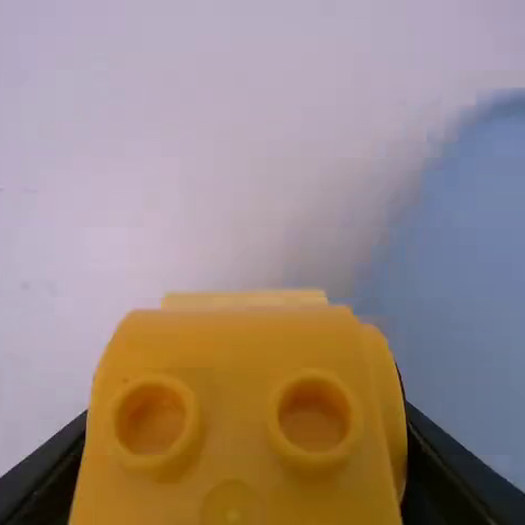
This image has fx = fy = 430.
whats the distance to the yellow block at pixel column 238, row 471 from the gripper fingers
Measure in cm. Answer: 4.1
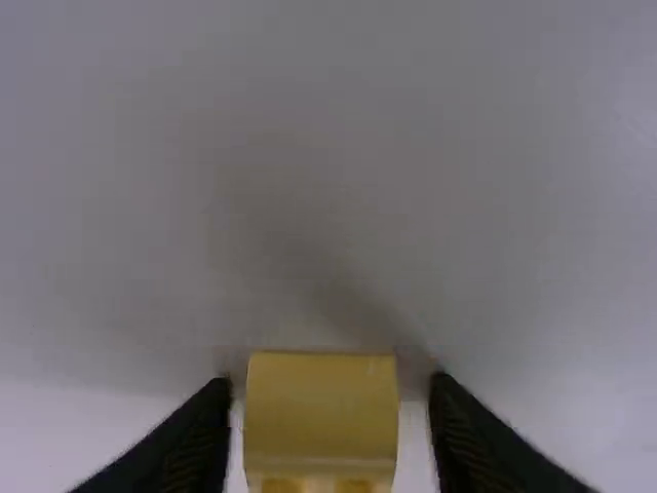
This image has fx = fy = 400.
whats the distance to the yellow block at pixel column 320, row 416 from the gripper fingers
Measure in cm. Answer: 1.8
